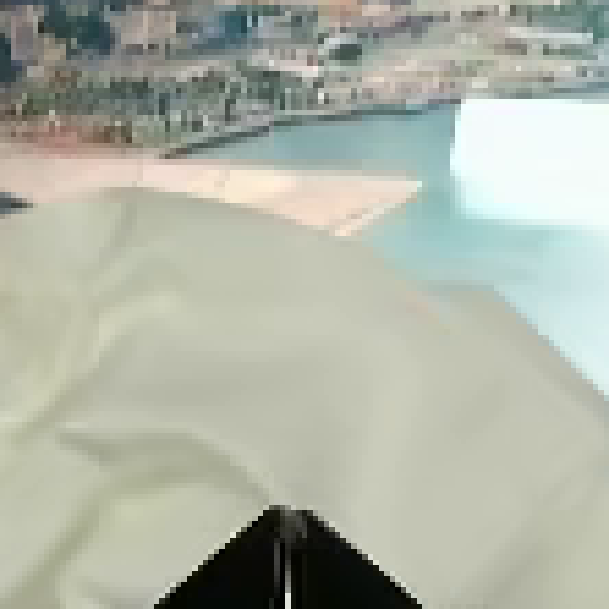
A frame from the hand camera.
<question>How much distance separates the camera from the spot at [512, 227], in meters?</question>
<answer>0.462 m.</answer>
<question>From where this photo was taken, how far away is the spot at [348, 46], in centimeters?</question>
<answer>It's about 49.8 cm away.</answer>
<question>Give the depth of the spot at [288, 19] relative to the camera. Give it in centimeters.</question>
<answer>Looks like 50.6 cm.</answer>
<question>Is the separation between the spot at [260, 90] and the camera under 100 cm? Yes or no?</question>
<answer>Yes.</answer>
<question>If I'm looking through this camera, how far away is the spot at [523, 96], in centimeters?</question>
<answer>Somewhere near 47.7 cm.</answer>
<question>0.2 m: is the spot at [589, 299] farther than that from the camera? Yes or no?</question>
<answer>Yes.</answer>
